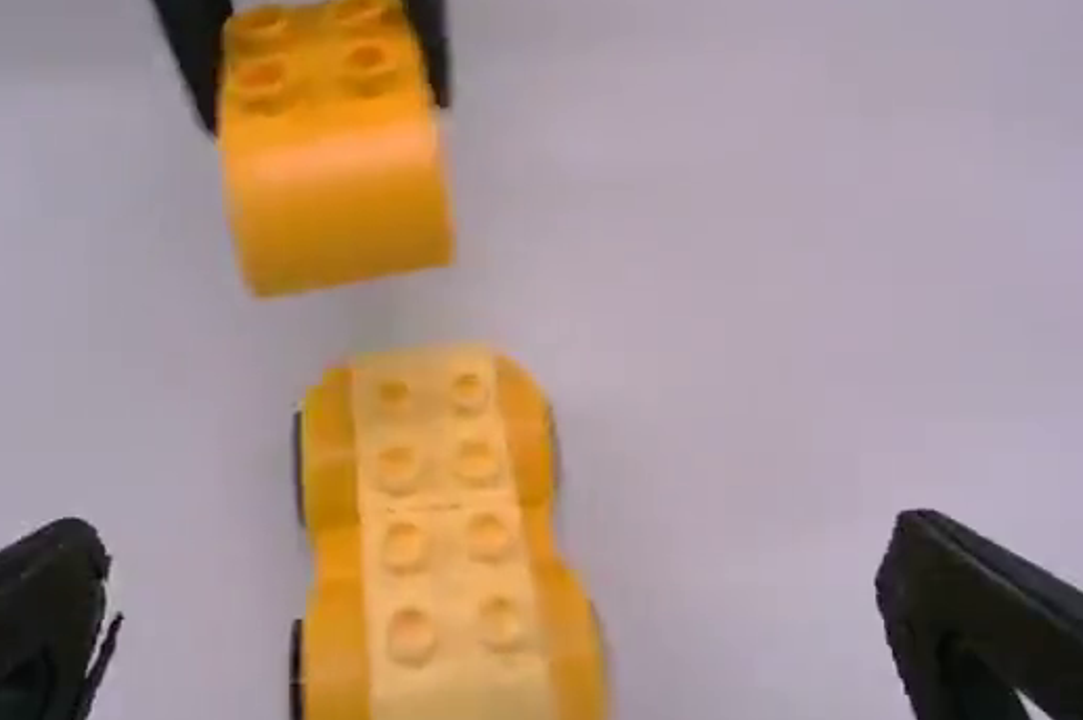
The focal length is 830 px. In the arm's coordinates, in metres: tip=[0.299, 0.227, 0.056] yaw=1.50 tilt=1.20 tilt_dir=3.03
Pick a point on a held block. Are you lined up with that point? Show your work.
Held block: pixel (332, 147)
Spot straight below the gripper: (467, 700)
Gap right in the picture ≈ -0.025 m
Gap up in the picture ≈ 0.054 m
Picture right, in the arm's axes = (cos(yaw), sin(yaw)) = (cos(1.50), sin(1.50)) = (0.071, 0.997)
Picture up, in the arm's axes = (-sin(yaw), cos(yaw)) = (-0.997, 0.071)
Move = gap right × picture right + gap up × picture up = -0.025 × (0.071, 0.997) + 0.054 × (-0.997, 0.071) = (-0.056, -0.021) m
New position = tip + move = (0.299, 0.227) + (-0.056, -0.021) = (0.243, 0.206) m
Length of the move = √((-0.056)² + (-0.021)²) = 0.060 m
Lined up (within 0.02 m)? 0.060 ≥ 0.02, so no
